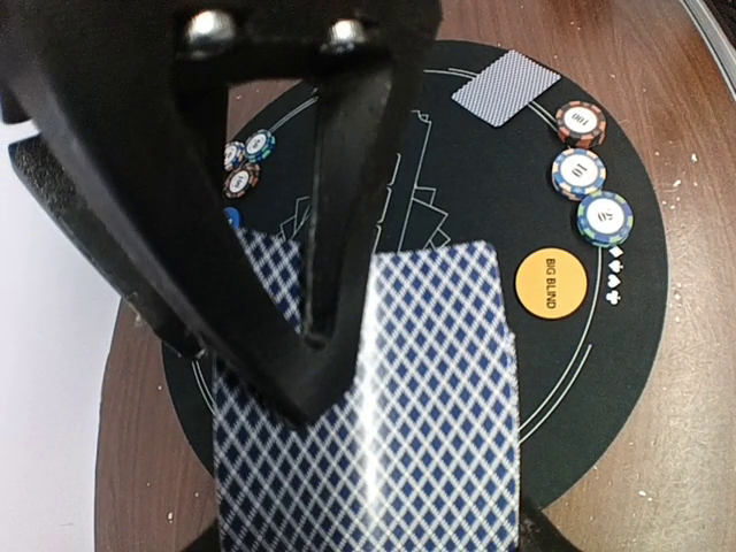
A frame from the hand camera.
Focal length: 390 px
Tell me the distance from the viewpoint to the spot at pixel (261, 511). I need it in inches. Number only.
2.3
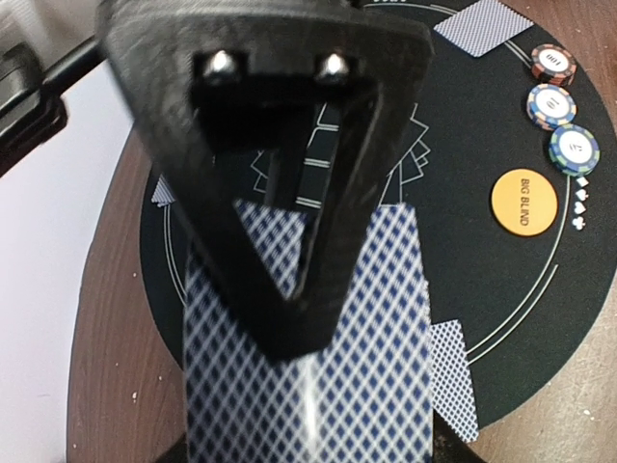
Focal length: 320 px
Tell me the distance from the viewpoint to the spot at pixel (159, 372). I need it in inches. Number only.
11.2
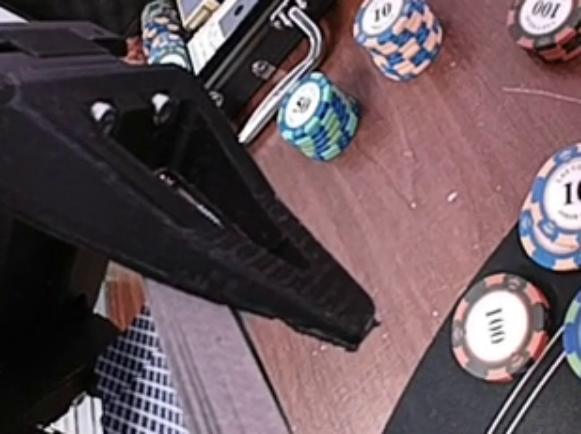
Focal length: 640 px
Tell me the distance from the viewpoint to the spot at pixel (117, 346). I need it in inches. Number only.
5.9
